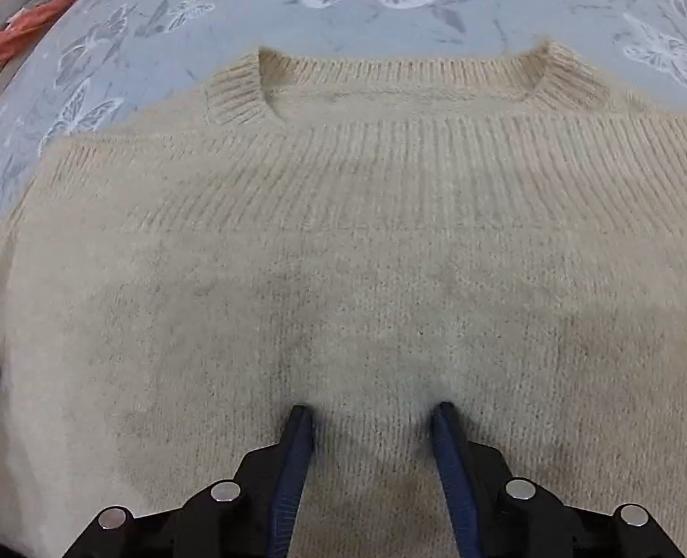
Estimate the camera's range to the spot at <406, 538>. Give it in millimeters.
It's 102 mm away.

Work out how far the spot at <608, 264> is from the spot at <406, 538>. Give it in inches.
Roughly 4.5 in.

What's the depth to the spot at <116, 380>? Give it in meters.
Close to 0.149 m.

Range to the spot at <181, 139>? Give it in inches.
7.6 in or so.

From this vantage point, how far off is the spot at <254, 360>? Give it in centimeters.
The depth is 13.5 cm.

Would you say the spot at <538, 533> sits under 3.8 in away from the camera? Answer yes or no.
Yes

